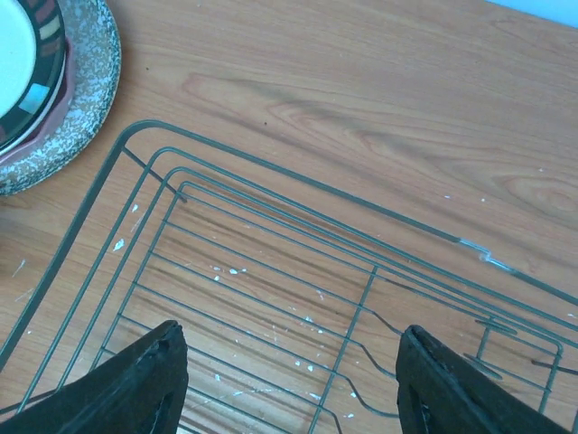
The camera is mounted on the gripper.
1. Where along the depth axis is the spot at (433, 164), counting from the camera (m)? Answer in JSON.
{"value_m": 0.353}
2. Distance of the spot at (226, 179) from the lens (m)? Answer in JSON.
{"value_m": 0.351}
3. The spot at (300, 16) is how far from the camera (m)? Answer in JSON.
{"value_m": 0.380}
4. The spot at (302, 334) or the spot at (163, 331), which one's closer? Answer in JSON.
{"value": "spot at (163, 331)"}
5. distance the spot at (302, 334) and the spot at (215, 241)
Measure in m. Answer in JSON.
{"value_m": 0.120}
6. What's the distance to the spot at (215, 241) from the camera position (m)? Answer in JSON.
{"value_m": 0.341}
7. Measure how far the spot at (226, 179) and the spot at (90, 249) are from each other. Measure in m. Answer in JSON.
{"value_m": 0.147}
